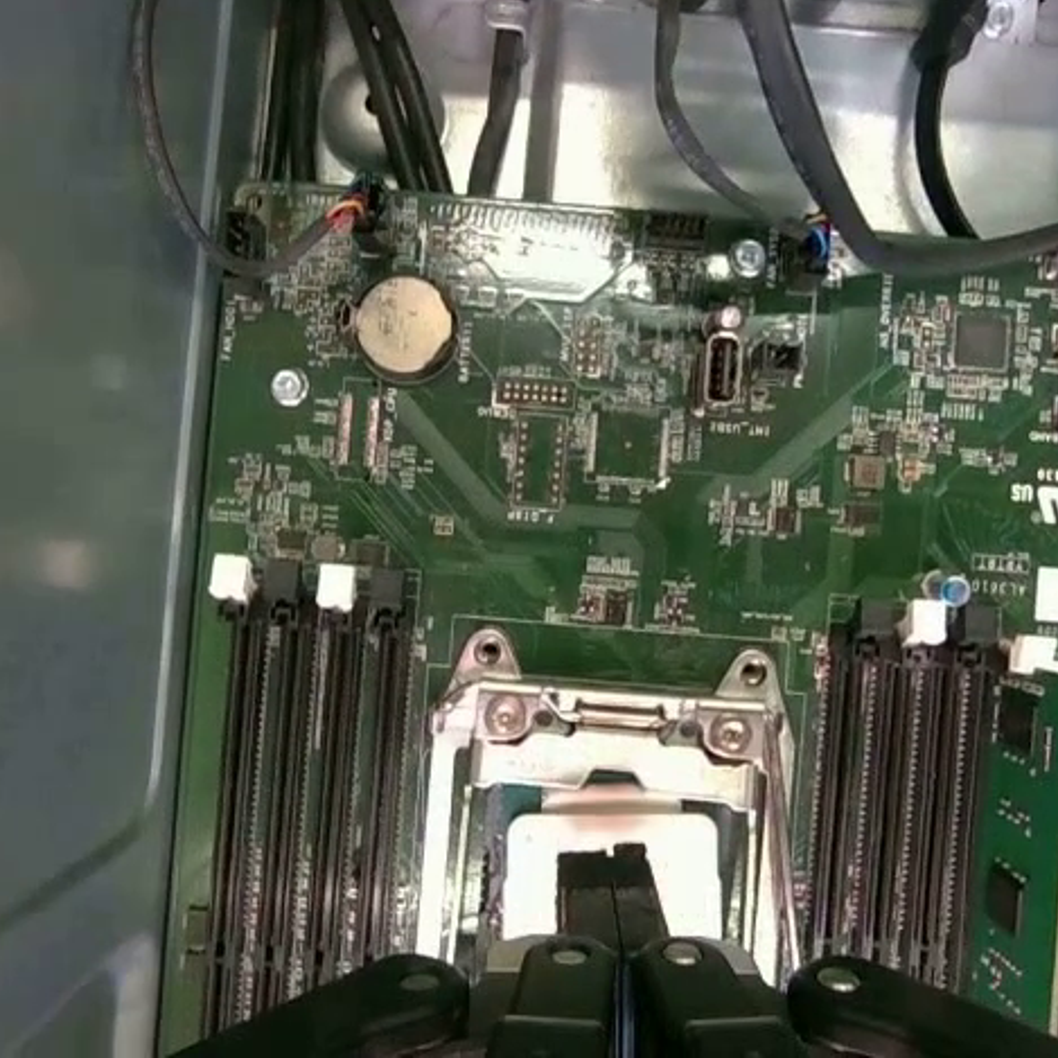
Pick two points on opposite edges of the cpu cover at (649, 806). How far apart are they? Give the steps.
Real span ≈ 7.5 cm
Endpoints: (428, 795), (788, 814)
Span in pixels = √((788 − 428)² + (814 − 795)²) = 361 px
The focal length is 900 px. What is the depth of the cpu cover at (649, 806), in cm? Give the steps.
Depth = focal length × real span / span in pixels = 900 × 7.5 / 361 = 18.7 cm
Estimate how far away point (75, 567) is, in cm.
14.5
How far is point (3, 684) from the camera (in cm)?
12.7
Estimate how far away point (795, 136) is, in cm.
14.2
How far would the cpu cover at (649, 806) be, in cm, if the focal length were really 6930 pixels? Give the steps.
Depth = focal length × real span / span in pixels = 6930 × 7.5 / 361 = 144.0 cm
